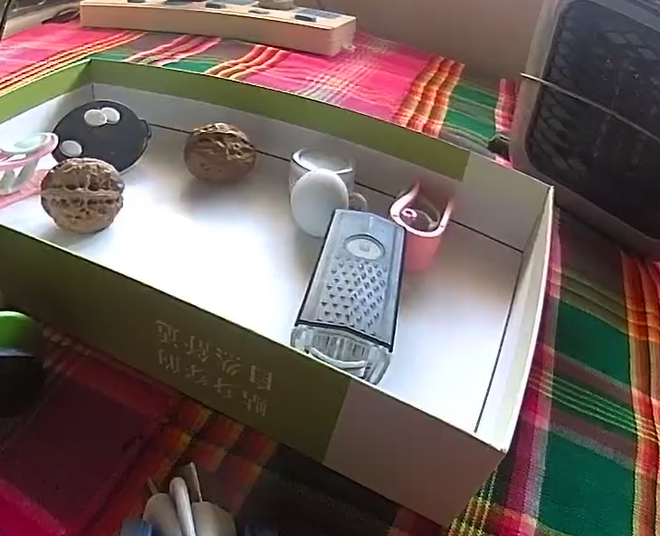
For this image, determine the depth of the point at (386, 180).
0.247 meters
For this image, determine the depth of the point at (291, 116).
0.250 meters
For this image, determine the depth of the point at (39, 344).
0.131 meters
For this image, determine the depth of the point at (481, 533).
0.131 meters
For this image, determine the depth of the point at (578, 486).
0.149 meters
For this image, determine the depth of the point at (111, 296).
0.134 meters
